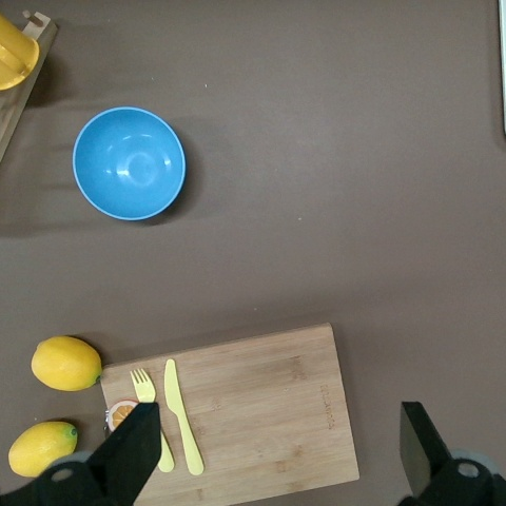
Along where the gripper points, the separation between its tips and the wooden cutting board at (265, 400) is 39.3cm.
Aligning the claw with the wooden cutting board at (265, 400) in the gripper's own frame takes 4.9cm left and 17.3cm down.
